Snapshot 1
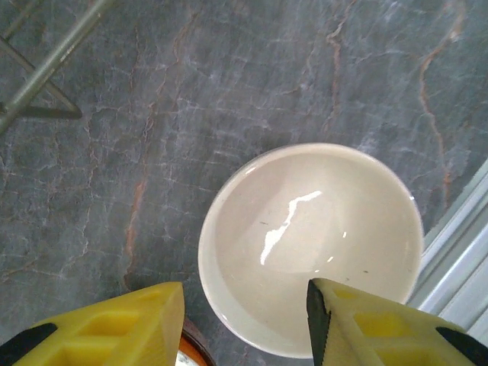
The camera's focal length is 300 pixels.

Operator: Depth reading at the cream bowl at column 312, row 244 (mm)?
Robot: 196 mm
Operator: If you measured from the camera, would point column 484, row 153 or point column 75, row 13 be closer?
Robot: Point column 75, row 13
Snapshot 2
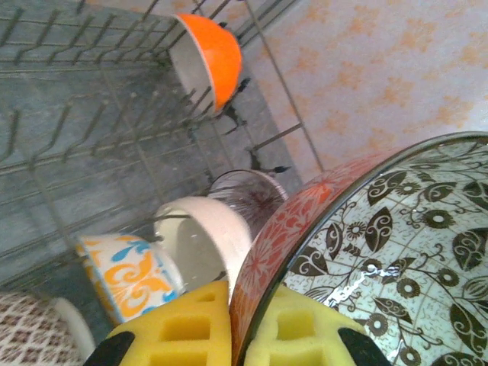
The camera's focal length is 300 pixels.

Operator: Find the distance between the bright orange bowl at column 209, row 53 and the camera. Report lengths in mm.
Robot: 307 mm
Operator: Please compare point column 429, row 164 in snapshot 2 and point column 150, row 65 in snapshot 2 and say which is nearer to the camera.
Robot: Point column 429, row 164 in snapshot 2
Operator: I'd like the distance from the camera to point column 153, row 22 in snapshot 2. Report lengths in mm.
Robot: 483 mm
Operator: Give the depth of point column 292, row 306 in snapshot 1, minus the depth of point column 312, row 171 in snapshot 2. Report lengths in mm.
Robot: -497 mm
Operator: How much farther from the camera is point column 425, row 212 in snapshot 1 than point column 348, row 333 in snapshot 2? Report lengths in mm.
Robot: 156 mm
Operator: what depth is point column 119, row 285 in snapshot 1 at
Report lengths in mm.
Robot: 211 mm
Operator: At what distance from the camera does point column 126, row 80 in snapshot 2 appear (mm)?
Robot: 408 mm
